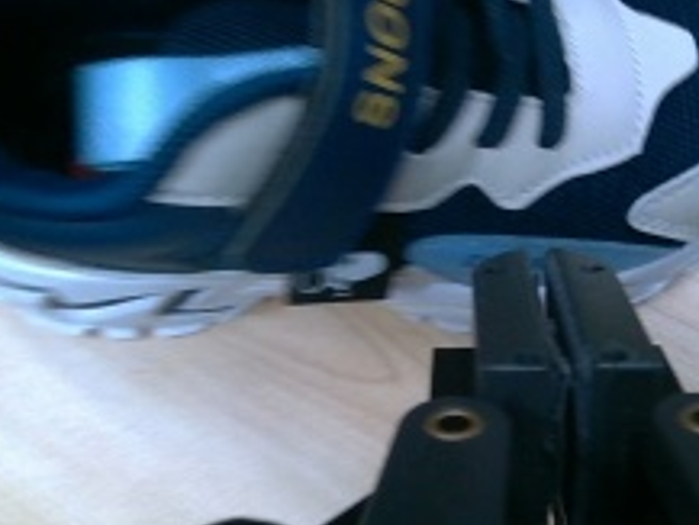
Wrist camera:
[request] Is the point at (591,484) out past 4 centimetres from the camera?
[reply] Yep
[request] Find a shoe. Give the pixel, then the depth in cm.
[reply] (330,114), 11.4 centimetres
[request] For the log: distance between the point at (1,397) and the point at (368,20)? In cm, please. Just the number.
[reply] 15.4
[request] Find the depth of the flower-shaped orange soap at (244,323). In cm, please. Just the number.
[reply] No flower-shaped orange soap in view
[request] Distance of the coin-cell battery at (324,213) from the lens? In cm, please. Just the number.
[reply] Not in view
